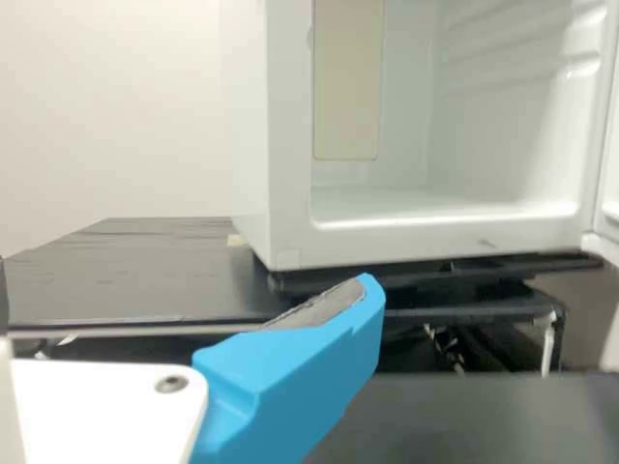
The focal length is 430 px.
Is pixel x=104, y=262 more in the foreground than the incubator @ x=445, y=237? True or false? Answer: false
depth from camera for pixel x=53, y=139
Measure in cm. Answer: about 94.7 cm
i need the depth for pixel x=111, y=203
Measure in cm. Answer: about 98.6 cm
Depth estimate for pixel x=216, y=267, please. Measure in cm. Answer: about 55.3 cm
